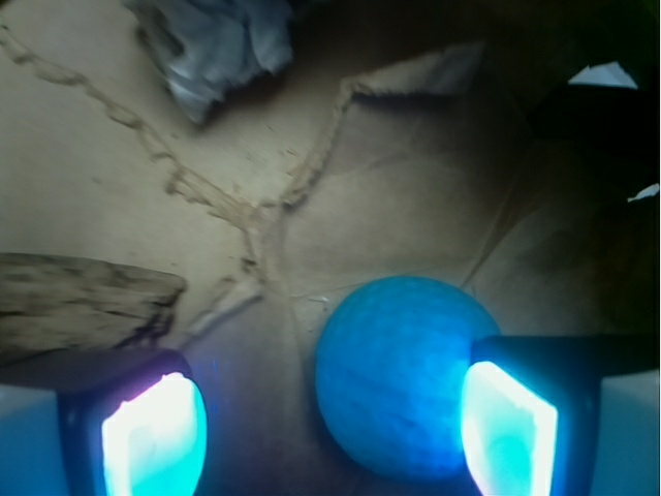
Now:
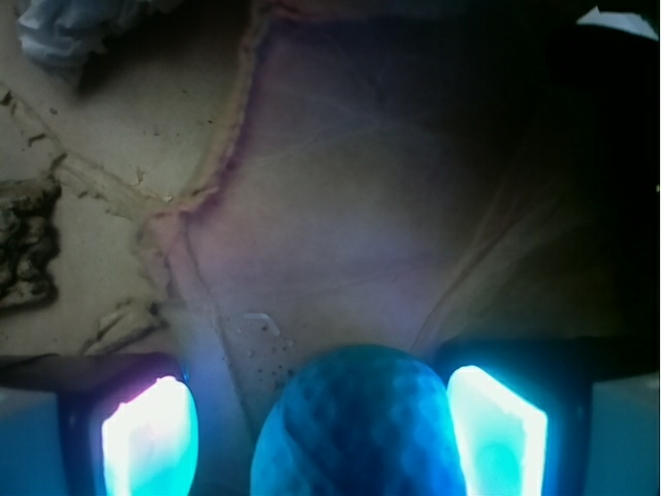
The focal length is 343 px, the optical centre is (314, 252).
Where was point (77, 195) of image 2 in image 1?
[187, 201]
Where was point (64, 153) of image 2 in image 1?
[180, 169]
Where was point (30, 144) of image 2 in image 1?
[154, 160]
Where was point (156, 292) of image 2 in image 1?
[246, 275]
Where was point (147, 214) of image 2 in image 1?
[240, 217]
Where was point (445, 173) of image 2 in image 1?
[460, 196]
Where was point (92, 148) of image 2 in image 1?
[202, 166]
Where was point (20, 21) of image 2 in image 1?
[175, 71]
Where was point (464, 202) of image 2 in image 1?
[474, 218]
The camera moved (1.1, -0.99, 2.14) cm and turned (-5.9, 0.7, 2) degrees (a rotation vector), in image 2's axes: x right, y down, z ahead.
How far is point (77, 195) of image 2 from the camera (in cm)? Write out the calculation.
Same point in image 1: (187, 201)
Lens distortion: too large to triangulate
Depth by eye ~ 6.1 cm
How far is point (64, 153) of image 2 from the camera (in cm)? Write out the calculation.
Same point in image 1: (180, 169)
Lens distortion: too large to triangulate
Depth by eye ~ 6.0 cm
